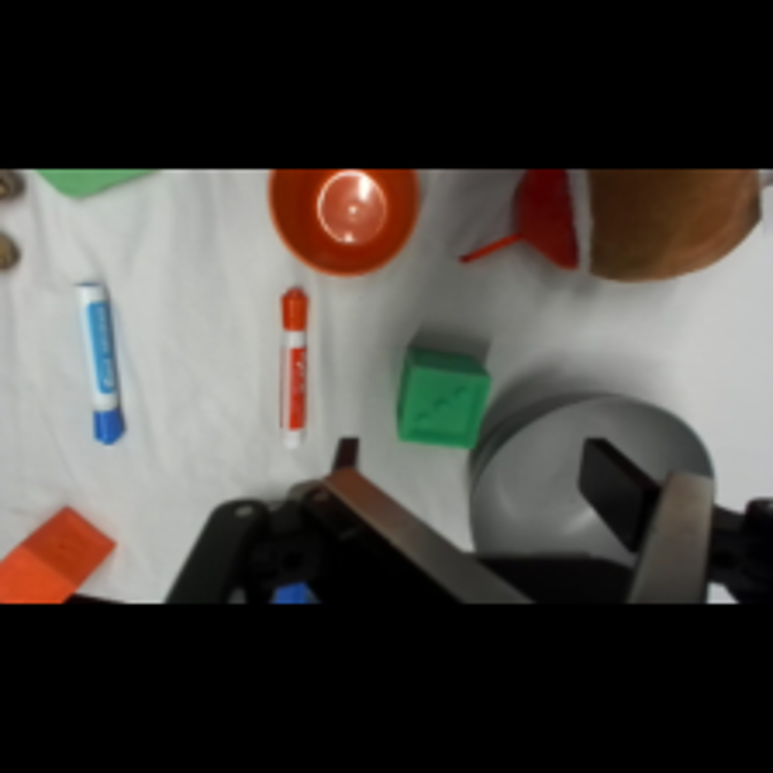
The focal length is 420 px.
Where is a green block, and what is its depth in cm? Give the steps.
Pixel: (443, 398)
Endpoints: (400, 393), (486, 405)
Apparent span = sqrt((486 - 400)^2 + (405 - 393)^2) = 87 px
True span: about 5.9 cm
Depth = focal length * true span / apparent span = 420 * 5.9 / 87 = 28.5 cm
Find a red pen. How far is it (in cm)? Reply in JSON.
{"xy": [295, 305], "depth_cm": 29.8}
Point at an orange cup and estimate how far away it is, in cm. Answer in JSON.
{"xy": [336, 222], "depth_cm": 29.3}
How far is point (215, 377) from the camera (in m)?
0.327
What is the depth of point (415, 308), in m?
0.315
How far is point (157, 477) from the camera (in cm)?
35.2
